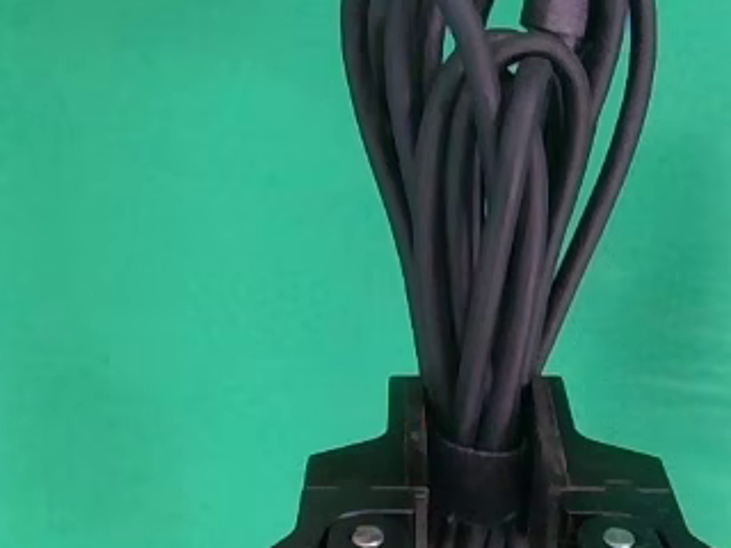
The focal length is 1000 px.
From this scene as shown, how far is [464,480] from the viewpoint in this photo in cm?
14.9

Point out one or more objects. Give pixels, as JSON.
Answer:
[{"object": "data cable", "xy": [499, 176]}]

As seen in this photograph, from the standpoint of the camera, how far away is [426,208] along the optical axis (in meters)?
0.145

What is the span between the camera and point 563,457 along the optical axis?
140 millimetres

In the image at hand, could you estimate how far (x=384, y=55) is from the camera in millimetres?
147

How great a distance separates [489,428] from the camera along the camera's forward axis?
0.491 feet

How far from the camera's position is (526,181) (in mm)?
140
